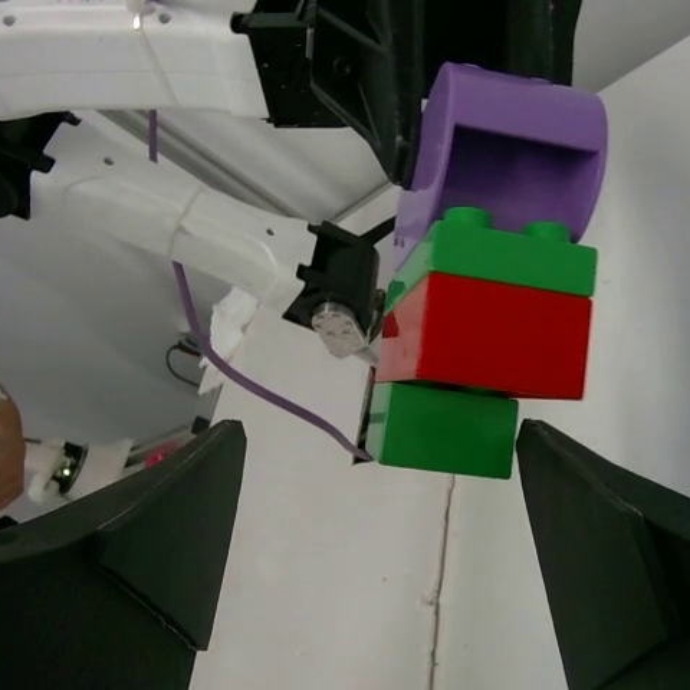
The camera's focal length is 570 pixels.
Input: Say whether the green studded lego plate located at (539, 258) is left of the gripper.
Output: nope
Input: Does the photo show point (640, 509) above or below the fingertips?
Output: below
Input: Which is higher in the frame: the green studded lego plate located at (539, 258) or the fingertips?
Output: the green studded lego plate located at (539, 258)
